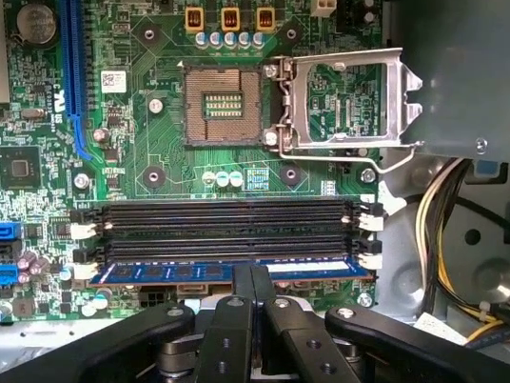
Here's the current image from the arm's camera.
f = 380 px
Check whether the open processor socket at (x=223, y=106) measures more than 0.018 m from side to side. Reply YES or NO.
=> YES
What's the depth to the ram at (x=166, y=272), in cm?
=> The ram at (x=166, y=272) sits about 19.0 cm away.
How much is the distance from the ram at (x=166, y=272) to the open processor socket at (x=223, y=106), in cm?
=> It comes to 9.1 cm.
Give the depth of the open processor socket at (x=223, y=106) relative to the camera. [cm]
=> I'd estimate 20.1 cm.
